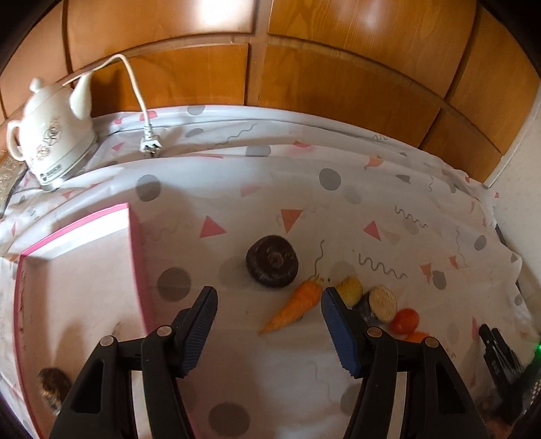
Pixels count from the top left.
### If someone blew on the red fruit seen at (404, 322) from the side facing away from the middle of the photo, which way would it drift in the image, right or left?
left

### If the dark brown round fruit seen at (271, 259) and the red fruit seen at (404, 322) were both pushed rightward across the camera's view, which of the dark brown round fruit seen at (271, 259) or the red fruit seen at (404, 322) would be in the lead?
the red fruit

